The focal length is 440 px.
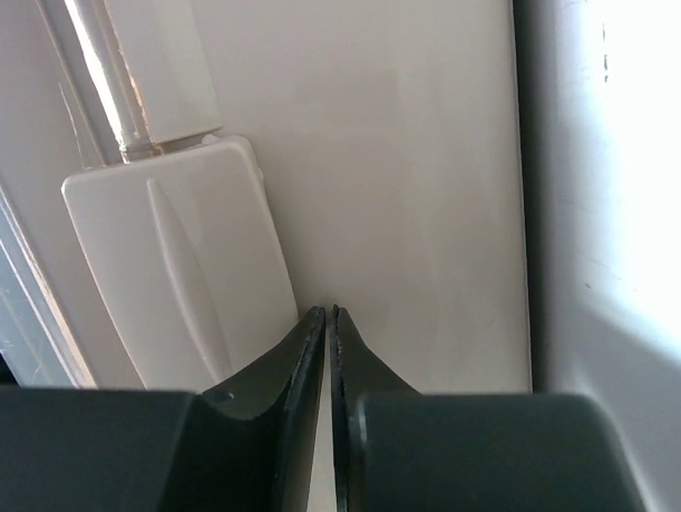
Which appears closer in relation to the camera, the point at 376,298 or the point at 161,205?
the point at 161,205

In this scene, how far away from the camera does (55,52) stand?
4.42 inches

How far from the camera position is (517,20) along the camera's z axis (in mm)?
138

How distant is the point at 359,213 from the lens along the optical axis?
13.5 cm

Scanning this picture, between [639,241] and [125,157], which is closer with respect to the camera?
[639,241]

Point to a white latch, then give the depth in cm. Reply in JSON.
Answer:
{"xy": [173, 272], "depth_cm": 11.7}

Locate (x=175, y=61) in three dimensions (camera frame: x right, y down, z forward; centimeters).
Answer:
(-4.2, -4.9, 11.1)

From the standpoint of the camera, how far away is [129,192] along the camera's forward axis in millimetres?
111

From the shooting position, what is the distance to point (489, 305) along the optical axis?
0.512 ft

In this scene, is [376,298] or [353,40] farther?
[376,298]

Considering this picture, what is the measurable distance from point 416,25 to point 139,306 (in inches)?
4.25

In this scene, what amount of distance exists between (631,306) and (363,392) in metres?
0.071

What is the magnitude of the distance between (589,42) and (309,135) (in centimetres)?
7.3

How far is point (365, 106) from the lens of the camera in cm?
12.3

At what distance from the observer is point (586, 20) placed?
101 millimetres

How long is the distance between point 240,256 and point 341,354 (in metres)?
0.043

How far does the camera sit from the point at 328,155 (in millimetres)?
127

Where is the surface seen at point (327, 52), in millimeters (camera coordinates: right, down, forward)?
(-4, -54, 118)
